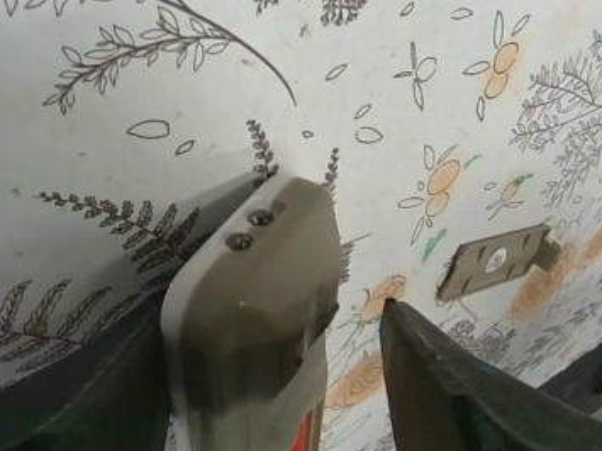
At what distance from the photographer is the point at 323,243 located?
142 mm

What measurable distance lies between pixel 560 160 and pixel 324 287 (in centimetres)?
13.0

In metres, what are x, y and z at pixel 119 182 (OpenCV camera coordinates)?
(-0.034, -0.008, 0.123)

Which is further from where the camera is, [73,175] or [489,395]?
[73,175]

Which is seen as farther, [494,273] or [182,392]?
[494,273]

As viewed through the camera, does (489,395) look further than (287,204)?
No

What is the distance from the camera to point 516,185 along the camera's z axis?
0.225 metres

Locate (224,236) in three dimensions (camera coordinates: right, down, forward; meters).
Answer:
(-0.015, 0.002, 0.127)

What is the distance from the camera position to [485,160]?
0.663ft

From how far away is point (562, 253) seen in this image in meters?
0.289

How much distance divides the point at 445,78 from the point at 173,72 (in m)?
0.077

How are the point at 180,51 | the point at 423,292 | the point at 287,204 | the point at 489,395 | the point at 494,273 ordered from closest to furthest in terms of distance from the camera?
the point at 489,395 → the point at 180,51 → the point at 287,204 → the point at 423,292 → the point at 494,273

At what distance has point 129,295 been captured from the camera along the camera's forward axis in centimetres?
14.1

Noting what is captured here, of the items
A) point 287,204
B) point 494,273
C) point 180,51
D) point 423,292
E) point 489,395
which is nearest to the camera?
point 489,395

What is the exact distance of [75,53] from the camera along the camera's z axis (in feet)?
0.340

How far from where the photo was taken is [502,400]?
3.48 inches

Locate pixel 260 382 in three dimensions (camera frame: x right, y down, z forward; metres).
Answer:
(-0.008, 0.031, 0.131)

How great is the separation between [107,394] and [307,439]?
0.086 m

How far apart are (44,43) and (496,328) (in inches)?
9.40

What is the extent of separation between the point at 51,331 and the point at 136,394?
29 mm

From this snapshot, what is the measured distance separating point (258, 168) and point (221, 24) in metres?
0.035

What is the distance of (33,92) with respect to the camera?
0.338ft

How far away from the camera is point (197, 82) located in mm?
121
